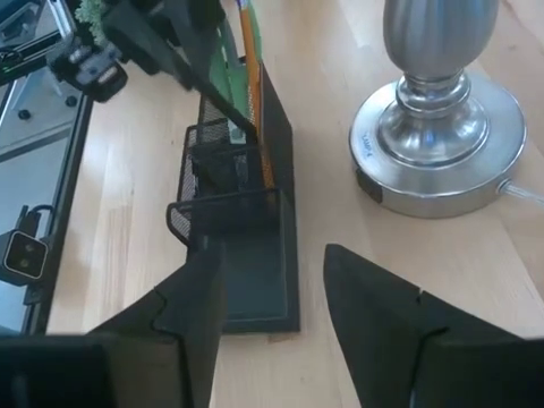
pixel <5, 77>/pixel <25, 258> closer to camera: pixel <25, 258>
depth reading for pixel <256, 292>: 30.7 centimeters
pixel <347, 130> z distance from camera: 36.5 centimeters
